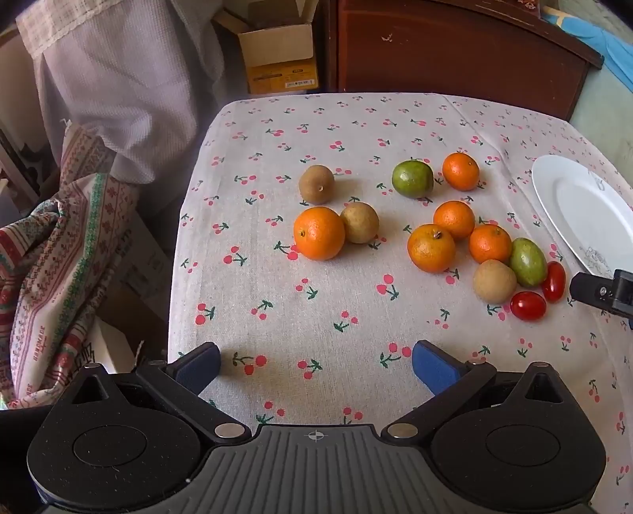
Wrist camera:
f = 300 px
[request] Can you work out the 3D position of the brown kiwi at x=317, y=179 relative to the camera? Please use x right, y down, z forward and give the numbers in meters.
[reply] (0.000, -0.066, 0.199)
